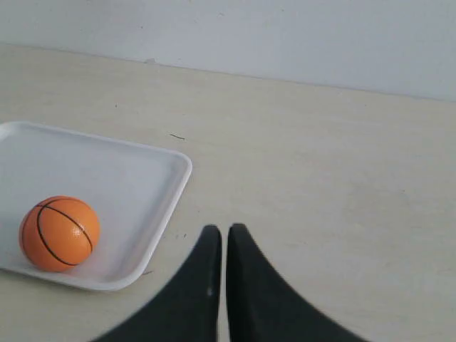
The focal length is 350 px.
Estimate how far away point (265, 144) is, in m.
0.48
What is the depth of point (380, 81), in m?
0.64
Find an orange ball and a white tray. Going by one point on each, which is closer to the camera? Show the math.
Orange ball: pixel (59, 232), depth ≈ 27.2 cm
White tray: pixel (122, 167), depth ≈ 41.6 cm
Comparison: 27.2 < 41.6
Closer: orange ball
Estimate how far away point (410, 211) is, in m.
0.39
